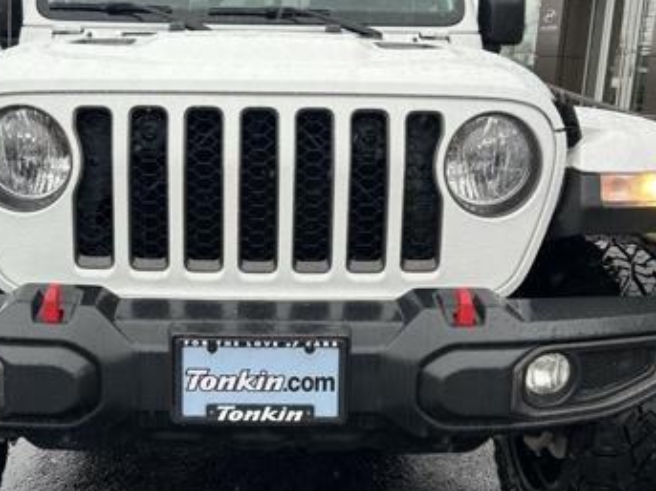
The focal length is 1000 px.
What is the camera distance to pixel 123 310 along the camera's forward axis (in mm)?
2167

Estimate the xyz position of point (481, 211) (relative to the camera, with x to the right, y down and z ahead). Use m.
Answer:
(0.36, -0.08, 2.39)

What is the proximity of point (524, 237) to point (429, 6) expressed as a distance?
1624mm

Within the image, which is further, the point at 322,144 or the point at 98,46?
the point at 98,46

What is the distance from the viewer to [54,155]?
227 cm

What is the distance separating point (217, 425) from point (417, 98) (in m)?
0.86

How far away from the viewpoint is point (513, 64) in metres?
2.89

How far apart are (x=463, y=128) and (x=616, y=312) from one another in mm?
539

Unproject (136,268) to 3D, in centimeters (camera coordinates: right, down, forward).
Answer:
(-44, 5, 230)

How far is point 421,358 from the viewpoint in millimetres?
2134

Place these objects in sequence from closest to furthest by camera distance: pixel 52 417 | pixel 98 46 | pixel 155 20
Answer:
1. pixel 52 417
2. pixel 98 46
3. pixel 155 20

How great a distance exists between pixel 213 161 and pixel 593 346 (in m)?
0.94

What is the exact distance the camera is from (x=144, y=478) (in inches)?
136

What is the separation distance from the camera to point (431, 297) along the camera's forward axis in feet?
7.45

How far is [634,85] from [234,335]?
14.8m

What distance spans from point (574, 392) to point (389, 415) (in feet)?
1.40

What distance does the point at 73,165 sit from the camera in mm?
2241

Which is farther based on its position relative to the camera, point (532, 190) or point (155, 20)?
point (155, 20)

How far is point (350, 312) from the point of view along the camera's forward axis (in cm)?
224

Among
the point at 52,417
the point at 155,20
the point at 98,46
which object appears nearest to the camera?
the point at 52,417

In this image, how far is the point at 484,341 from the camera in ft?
7.06

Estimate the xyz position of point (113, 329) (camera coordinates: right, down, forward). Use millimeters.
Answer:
(-454, 178, 2089)

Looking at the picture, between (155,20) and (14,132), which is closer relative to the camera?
(14,132)
